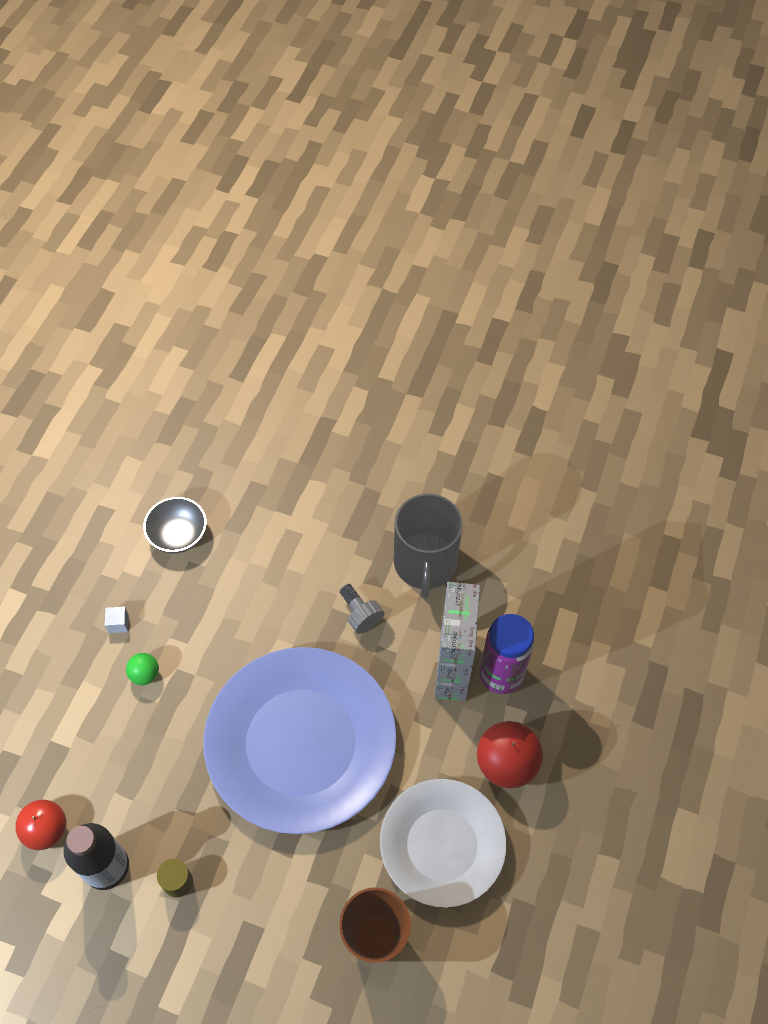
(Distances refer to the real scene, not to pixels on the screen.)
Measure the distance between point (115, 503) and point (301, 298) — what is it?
1.529 feet

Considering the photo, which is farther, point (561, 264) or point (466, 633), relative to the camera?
point (561, 264)

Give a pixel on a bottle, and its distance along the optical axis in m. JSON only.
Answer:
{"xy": [96, 856], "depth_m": 1.269}

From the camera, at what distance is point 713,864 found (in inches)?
54.24

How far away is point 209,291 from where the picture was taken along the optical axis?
5.998 feet

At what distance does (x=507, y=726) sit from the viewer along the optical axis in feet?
4.566

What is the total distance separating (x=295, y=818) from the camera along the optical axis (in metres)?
1.387

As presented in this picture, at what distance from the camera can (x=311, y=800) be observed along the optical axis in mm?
1407

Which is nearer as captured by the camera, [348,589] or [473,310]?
[348,589]

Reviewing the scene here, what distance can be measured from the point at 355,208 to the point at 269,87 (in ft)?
1.139

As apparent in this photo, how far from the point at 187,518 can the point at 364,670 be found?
35.3 cm

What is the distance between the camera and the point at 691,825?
140.1 cm

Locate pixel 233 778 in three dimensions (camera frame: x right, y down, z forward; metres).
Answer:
(-0.191, 0.338, 1.413)

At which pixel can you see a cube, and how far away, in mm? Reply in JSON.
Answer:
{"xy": [116, 619], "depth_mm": 1508}

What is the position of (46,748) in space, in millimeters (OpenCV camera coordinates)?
(-438, 307, 1445)

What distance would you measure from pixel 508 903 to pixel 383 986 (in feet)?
0.585

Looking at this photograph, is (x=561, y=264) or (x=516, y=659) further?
(x=561, y=264)

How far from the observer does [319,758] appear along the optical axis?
4.714ft

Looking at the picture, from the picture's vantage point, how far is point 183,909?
134.7 centimetres
